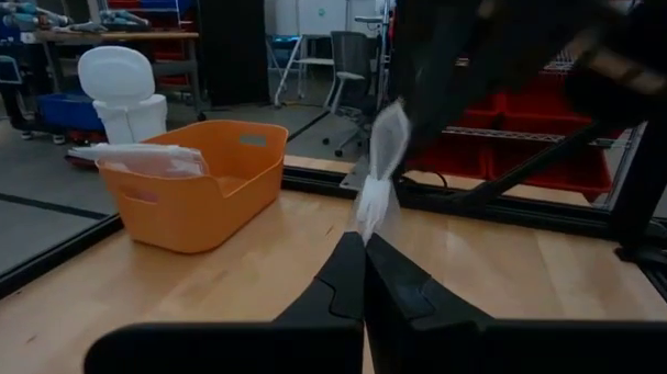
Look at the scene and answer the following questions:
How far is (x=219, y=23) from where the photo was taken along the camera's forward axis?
3752 millimetres

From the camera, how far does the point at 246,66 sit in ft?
13.191

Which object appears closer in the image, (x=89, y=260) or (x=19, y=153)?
(x=89, y=260)

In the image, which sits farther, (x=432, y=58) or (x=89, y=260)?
(x=89, y=260)

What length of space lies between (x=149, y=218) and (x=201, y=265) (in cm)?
9.2

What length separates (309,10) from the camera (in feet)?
13.750

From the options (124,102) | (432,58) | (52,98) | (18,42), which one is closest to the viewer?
(432,58)

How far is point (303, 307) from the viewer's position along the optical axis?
0.062m

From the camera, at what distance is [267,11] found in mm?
4396

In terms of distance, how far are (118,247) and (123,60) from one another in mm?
2062

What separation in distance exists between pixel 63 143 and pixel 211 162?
3.204 meters

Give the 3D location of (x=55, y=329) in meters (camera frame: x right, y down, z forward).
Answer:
(-0.283, 0.145, 0.354)

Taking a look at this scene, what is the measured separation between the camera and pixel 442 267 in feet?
1.540

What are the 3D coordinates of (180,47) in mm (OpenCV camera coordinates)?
(-1582, -1445, 3653)

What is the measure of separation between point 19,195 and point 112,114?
0.763 meters

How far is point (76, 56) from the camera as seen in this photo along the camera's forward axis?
116.90 inches

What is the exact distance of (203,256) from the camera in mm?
478

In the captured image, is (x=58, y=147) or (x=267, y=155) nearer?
(x=267, y=155)

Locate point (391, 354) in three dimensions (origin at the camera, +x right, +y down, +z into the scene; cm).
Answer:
(1.2, 3.4, 7.1)

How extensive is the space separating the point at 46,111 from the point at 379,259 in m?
3.372

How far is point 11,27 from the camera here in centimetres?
286.6

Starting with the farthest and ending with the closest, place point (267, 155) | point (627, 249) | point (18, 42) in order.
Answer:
1. point (18, 42)
2. point (267, 155)
3. point (627, 249)

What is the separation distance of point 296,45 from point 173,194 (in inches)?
170.94
